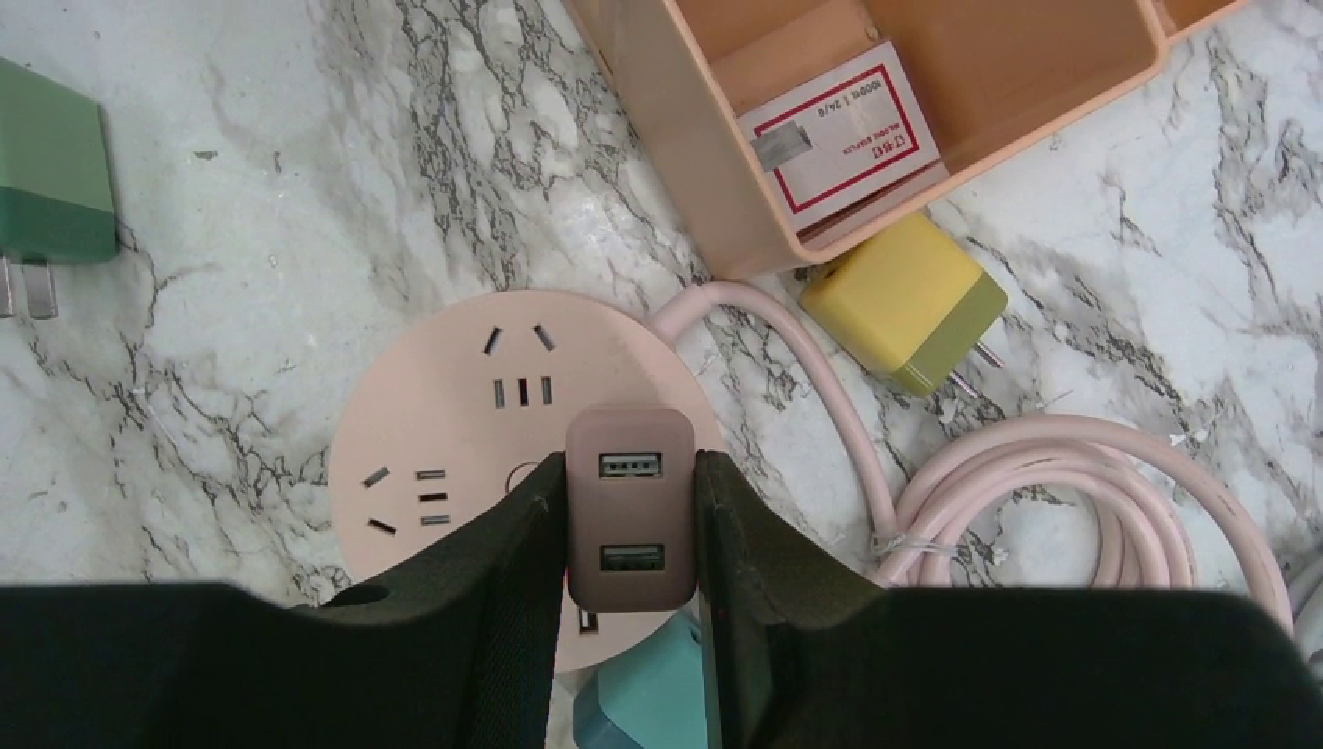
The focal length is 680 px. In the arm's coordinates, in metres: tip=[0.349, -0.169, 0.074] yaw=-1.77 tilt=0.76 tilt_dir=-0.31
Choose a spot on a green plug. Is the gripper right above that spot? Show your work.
Green plug: pixel (56, 203)
Where the gripper would land: (634, 466)
Gap right in the image ≈ -0.143 m
Gap up in the image ≈ 0.062 m
Image right, in the arm's axes = (cos(yaw), sin(yaw)) = (cos(-1.77), sin(-1.77)) = (-0.198, -0.980)
Image up, in the arm's axes = (-sin(yaw), cos(yaw)) = (0.980, -0.198)
Move = gap right × image right + gap up × image up = -0.143 × (-0.198, -0.980) + 0.062 × (0.980, -0.198) = (0.089, 0.128) m
New position = tip + move = (0.349, -0.169) + (0.089, 0.128) = (0.438, -0.041) m
Distance to move = √(0.089² + 0.128²) = 0.156 m
Lined up (within 0.02 m)? 0.156 ≥ 0.02, so no
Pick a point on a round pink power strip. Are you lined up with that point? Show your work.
Round pink power strip: pixel (465, 401)
Where the gripper would land: (634, 466)
Gap right in the image ≈ -0.043 m
Gap up in the image ≈ 0.010 m
Image right, in the arm's axes = (cos(yaw), sin(yaw)) = (cos(-1.77), sin(-1.77)) = (-0.198, -0.980)
Image up, in the arm's axes = (-sin(yaw), cos(yaw)) = (0.980, -0.198)
Move = gap right × image right + gap up × image up = -0.043 × (-0.198, -0.980) + 0.010 × (0.980, -0.198) = (0.018, 0.040) m
New position = tip + move = (0.349, -0.169) + (0.018, 0.040) = (0.367, -0.129) m
Distance to move = √(0.018² + 0.040²) = 0.044 m
Lined up (within 0.02 m)? 0.044 ≥ 0.02, so no
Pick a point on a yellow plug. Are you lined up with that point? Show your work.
Yellow plug: pixel (907, 303)
Where the gripper would land: (634, 466)
Gap right in the image ≈ 0.081 m
Gap up in the image ≈ 0.036 m
Image right, in the arm's axes = (cos(yaw), sin(yaw)) = (cos(-1.77), sin(-1.77)) = (-0.198, -0.980)
Image up, in the arm's axes = (-sin(yaw), cos(yaw)) = (0.980, -0.198)
Move = gap right × image right + gap up × image up = 0.081 × (-0.198, -0.980) + 0.036 × (0.980, -0.198) = (0.019, -0.087) m
New position = tip + move = (0.349, -0.169) + (0.019, -0.087) = (0.368, -0.256) m
Distance to move = √(0.019² + (-0.087)²) = 0.089 m
Lined up (within 0.02 m)? 0.089 ≥ 0.02, so no
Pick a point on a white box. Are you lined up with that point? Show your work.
White box: pixel (838, 136)
Where the gripper would land: (634, 466)
Gap right in the image ≈ 0.063 m
Gap up in the image ≈ 0.084 m
Image right, in the arm's axes = (cos(yaw), sin(yaw)) = (cos(-1.77), sin(-1.77)) = (-0.198, -0.980)
Image up, in the arm's axes = (-sin(yaw), cos(yaw)) = (0.980, -0.198)
Move = gap right × image right + gap up × image up = 0.063 × (-0.198, -0.980) + 0.084 × (0.980, -0.198) = (0.070, -0.078) m
New position = tip + move = (0.349, -0.169) + (0.070, -0.078) = (0.419, -0.247) m
Distance to move = √(0.070² + (-0.078)²) = 0.105 m
Lined up (within 0.02 m)? 0.105 ≥ 0.02, so no
